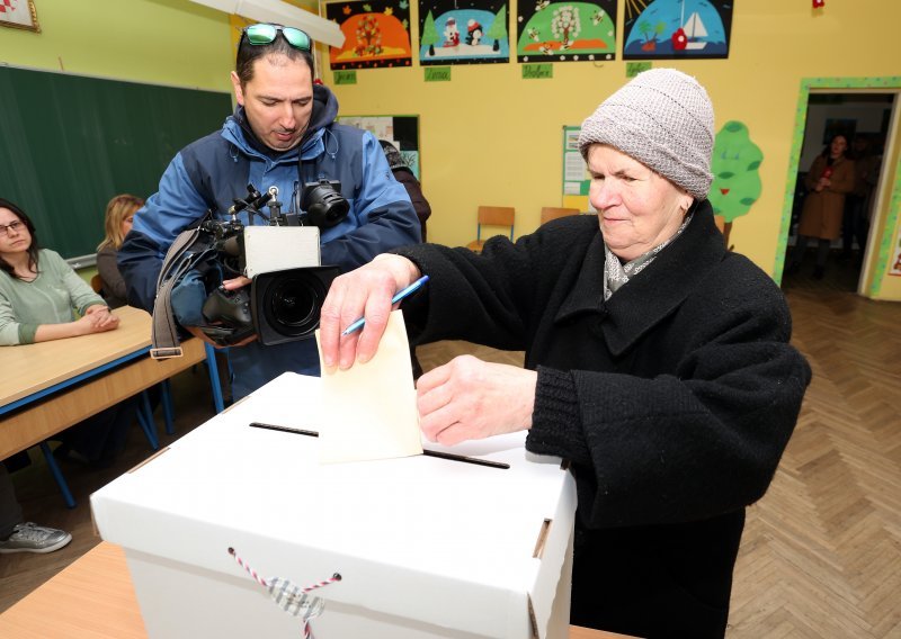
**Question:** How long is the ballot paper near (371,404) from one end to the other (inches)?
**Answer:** Around 7.2 in, longest side.

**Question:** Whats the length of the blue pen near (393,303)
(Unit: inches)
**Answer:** It measures roughly 5.0 in.

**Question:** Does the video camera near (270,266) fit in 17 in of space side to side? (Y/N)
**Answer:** Y

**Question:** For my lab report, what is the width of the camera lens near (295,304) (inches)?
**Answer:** My estimate is 3.8 in.

